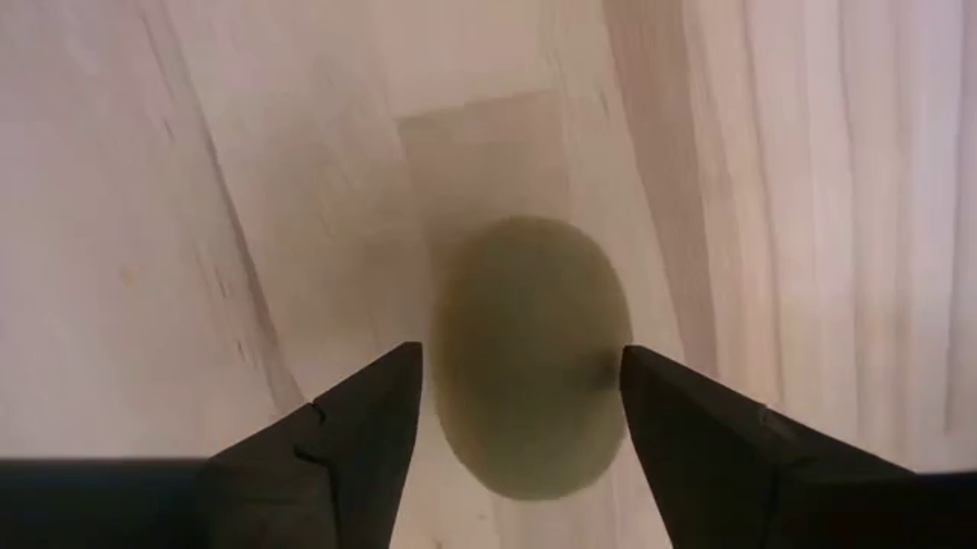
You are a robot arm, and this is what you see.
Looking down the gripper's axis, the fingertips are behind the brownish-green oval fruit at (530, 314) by 0.043 m.
